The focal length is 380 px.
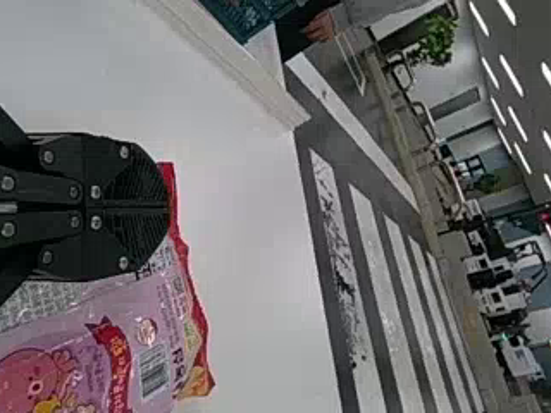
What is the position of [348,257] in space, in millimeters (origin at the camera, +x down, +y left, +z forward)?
(389, -560, 2851)

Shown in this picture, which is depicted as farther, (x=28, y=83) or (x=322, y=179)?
(x=322, y=179)

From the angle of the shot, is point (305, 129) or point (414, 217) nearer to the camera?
point (305, 129)

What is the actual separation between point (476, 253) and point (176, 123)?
9118 mm

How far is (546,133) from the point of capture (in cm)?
764.5

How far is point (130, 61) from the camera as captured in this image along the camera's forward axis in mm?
406

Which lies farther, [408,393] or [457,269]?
[457,269]

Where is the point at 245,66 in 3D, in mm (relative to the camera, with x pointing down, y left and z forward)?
(-219, 47, 582)

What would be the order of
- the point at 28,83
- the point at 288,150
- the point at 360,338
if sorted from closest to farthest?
the point at 28,83 < the point at 288,150 < the point at 360,338

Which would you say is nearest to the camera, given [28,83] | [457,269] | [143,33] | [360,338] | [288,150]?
[28,83]

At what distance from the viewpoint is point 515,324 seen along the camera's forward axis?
846.2cm

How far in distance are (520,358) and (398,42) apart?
720.7 cm

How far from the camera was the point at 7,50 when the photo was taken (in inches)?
11.59

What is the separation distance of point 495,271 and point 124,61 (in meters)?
9.734

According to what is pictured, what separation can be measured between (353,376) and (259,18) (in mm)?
2132

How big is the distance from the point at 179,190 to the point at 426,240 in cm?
624.6

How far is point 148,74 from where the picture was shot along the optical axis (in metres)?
0.425

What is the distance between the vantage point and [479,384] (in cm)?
540.1

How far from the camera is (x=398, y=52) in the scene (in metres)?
8.542

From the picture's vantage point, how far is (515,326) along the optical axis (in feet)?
27.072

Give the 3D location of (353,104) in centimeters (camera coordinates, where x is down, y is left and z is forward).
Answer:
(-140.4, -107.3, 508.0)

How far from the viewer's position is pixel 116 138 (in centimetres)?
35.2

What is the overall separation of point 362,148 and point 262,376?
14.549 ft
